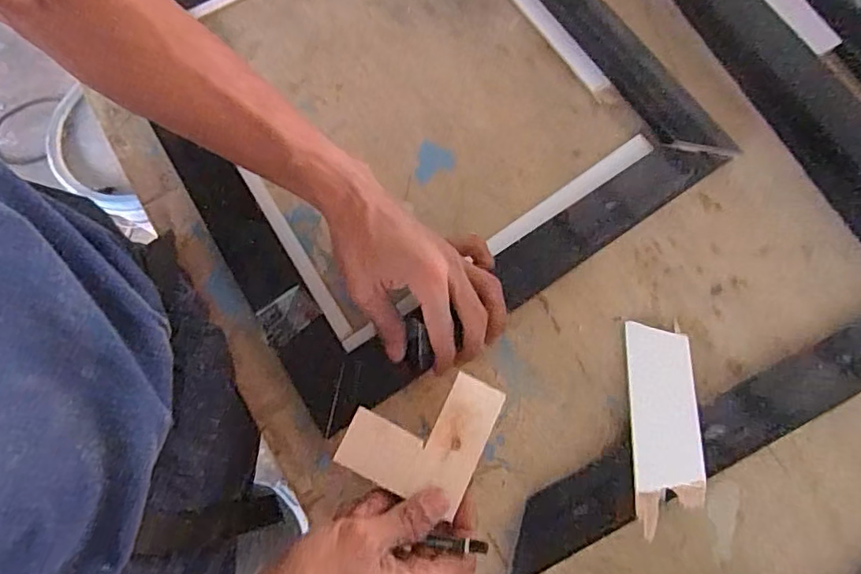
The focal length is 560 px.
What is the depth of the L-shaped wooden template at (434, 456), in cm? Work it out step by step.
Opposite edges: (460, 371), (400, 497)
True span ≈ 9.8 cm
Apparent span = √((460 − 400)² + (497 − 371)²) = 140 px
Distance = focal length × true span ÷ apparent span = 560 × 9.8 ÷ 140 = 39.2 cm
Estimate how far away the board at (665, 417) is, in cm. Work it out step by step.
Opposite edges: (634, 320), (650, 540)
True span ≈ 16.8 cm
Apparent span = √((650 − 634)² + (540 − 320)²) = 221 px
Distance = focal length × true span ÷ apparent span = 560 × 16.8 ÷ 221 = 42.6 cm
